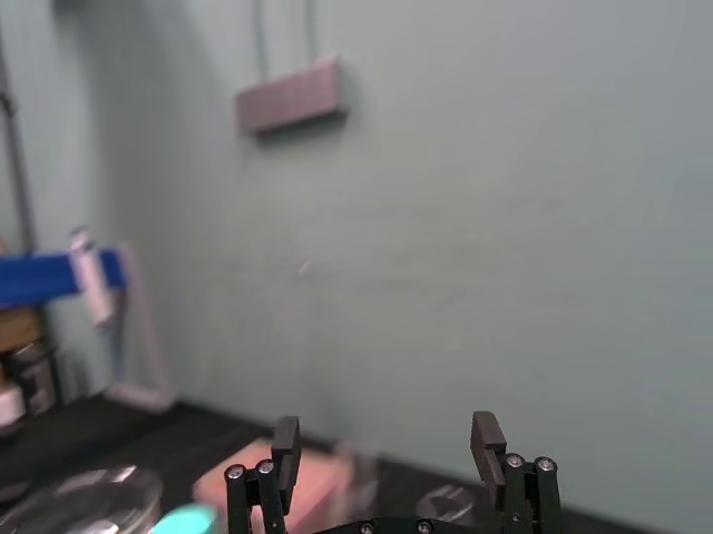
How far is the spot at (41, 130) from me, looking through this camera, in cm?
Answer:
Looks like 149.7 cm.
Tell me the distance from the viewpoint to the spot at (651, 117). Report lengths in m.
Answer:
I'd estimate 0.572 m.
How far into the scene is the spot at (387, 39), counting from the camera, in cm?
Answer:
Roughly 75.4 cm.
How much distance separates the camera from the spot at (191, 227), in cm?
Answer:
Close to 112.6 cm.
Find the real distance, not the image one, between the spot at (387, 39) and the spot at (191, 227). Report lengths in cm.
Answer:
It comes to 67.3 cm.
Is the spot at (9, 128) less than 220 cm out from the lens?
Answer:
Yes.
